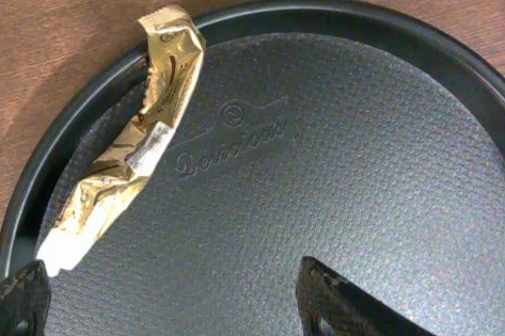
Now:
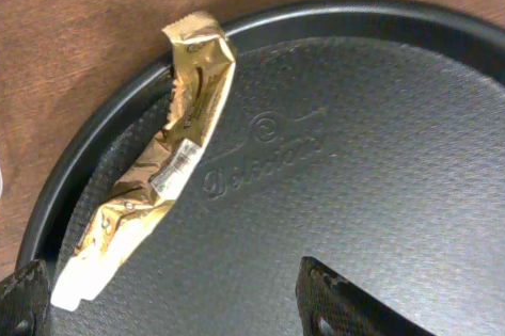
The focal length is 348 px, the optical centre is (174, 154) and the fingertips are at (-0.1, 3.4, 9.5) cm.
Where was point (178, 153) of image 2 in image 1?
[152, 134]
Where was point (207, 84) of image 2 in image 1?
[179, 72]
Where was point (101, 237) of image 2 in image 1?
[80, 210]
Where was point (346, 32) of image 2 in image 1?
[306, 29]
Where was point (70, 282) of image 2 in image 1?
[51, 251]
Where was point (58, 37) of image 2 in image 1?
[41, 26]
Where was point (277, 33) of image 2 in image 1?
[243, 27]
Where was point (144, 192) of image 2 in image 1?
[120, 169]
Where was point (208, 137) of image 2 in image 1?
[179, 118]
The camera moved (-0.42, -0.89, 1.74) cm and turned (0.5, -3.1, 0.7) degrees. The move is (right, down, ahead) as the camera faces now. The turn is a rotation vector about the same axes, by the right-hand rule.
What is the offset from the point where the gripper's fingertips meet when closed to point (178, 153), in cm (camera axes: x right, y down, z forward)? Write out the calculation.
Match in image 1: (152, 134)
Lens distortion: small
Without the rotation = (152, 134) rotated by (-0.5, 3.1, -0.7) degrees = (171, 137)
Disparity in y = 137 − 153 = -16 px
Pixels from centre = 137 − 154 = -17 px
Depth = (focal length × move down − pixels from centre × move ahead) / disparity = (348 × (-0.89) − (-17) × 1.74) / (-16) = (-309.72 − (-29.58)) / (-16) = -280.14 / (-16) = 17.5 cm
Right of the camera = (x − centre x) × depth / focal length = (178 − 174) × 17.5 / 348 = 0.2 cm
Down from the camera = (y − centre y) × depth / focal length = (153 − 154) × 17.5 / 348 = -0.1 cm
From the fingertips = (right, down, depth) − fingertips = (0.2, -0.1, 17.5) − (-0.1, 3.4, 9.5) = (0.3, -3.5, 8.0) cm
Between the fingers? no
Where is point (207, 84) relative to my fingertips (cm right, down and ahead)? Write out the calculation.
Match in image 1: (179, 72)
Lens distortion: small, but the shift is too small to rely on once the turn is undone
Depth ≈ 16.5 cm
Right of the camera = (x − centre x) × depth / focal length = (207 − 174) × 16.5 / 348 = 1.6 cm
Down from the camera = (y − centre y) × depth / focal length = (84 − 154) × 16.5 / 348 = -3.3 cm
From the fingertips = (right, down, depth) − fingertips = (1.6, -3.3, 16.5) − (-0.1, 3.4, 9.5) = (1.7, -6.7, 7.0) cm
Between the fingers? no
